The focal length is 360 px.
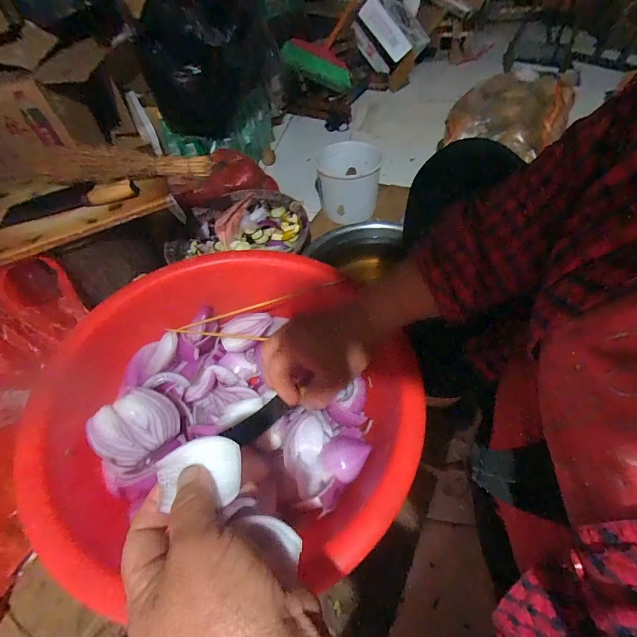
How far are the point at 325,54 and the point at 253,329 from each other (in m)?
1.386

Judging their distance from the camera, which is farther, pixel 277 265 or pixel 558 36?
pixel 558 36

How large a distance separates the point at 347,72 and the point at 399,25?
24.2cm

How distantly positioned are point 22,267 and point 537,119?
1.257m

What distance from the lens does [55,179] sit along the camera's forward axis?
0.693 meters

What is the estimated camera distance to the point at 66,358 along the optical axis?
382 millimetres

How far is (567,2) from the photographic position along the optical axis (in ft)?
4.658

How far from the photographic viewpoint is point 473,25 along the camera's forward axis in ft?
5.214

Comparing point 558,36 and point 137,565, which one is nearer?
point 137,565

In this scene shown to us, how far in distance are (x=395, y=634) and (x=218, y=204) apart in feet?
3.093

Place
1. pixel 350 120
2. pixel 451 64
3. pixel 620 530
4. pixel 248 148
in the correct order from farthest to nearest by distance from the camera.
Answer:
pixel 451 64
pixel 350 120
pixel 248 148
pixel 620 530

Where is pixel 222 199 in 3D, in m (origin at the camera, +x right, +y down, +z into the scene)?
(-0.254, -0.315, 0.941)

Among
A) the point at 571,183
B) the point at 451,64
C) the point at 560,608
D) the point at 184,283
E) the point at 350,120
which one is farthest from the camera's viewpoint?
the point at 451,64

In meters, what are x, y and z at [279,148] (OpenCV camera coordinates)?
(-0.135, -0.587, 1.229)

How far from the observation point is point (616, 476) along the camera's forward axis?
138 mm

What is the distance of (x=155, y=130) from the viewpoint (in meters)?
1.004

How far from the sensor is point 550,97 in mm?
965

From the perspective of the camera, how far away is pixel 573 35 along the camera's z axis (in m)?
1.446

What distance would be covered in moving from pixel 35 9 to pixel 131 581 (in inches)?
51.43

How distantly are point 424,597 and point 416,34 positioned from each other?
1.785m

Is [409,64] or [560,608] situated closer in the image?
[560,608]

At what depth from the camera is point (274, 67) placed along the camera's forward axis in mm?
1256

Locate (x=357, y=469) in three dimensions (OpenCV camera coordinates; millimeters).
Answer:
(38, 148, 348)
